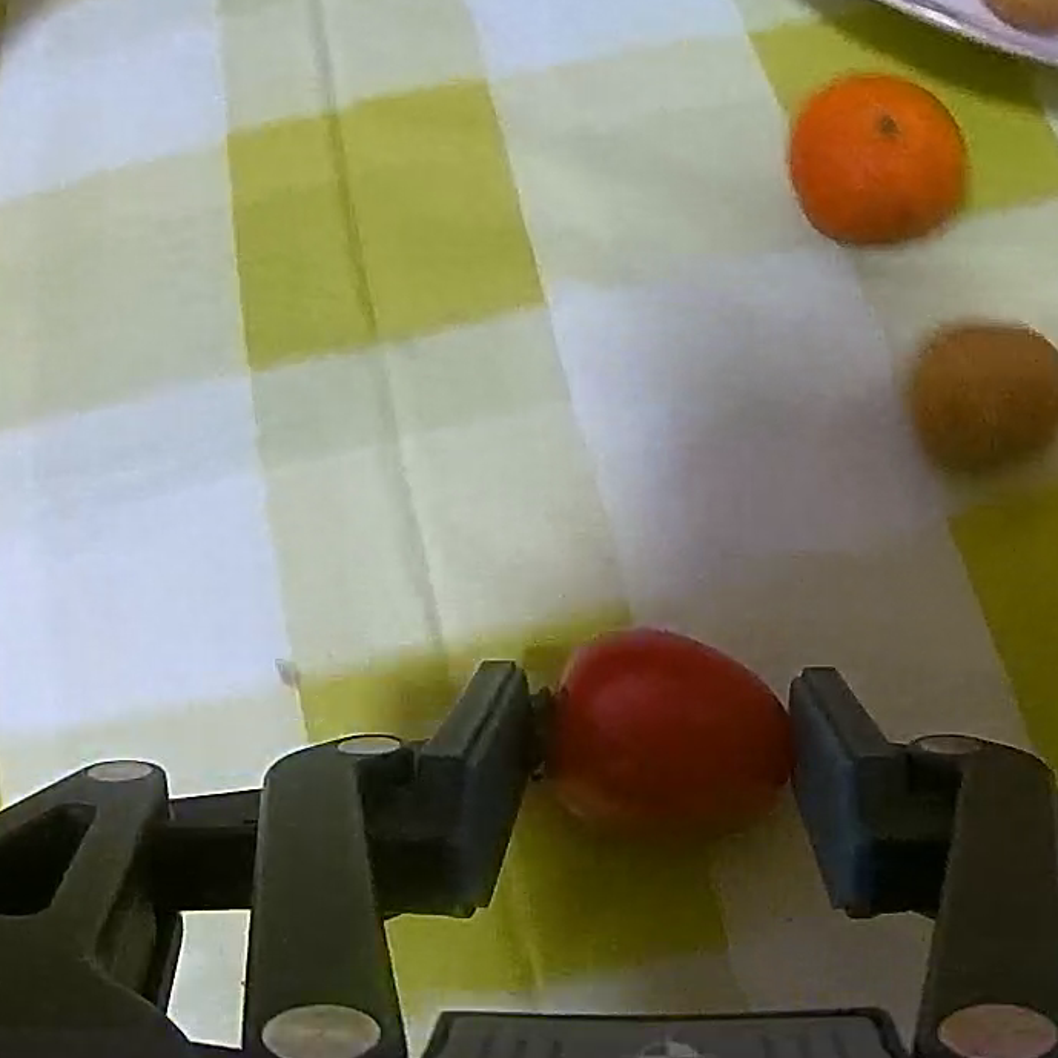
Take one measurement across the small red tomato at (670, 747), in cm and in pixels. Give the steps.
Real size ≈ 2.7 cm
Endpoints: (662, 834), (682, 636)
Size in the image = √((682 − 662)² + (834 − 636)²) = 199 px
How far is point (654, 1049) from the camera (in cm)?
6.0
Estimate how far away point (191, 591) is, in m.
0.182
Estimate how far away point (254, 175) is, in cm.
21.8
